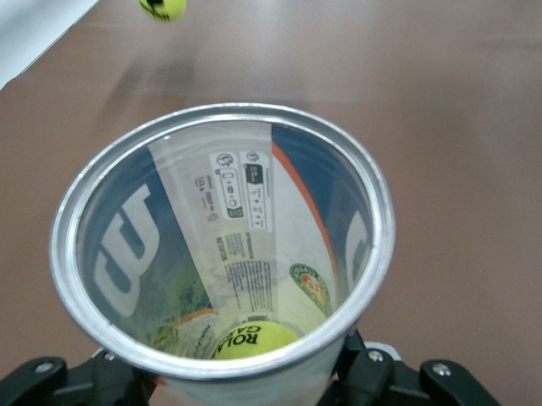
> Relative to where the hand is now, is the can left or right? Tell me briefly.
Left, judging by the image.
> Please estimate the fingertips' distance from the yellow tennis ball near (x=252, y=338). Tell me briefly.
approx 2.3 cm
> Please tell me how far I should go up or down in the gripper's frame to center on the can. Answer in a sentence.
Offset is 5.9 cm up.
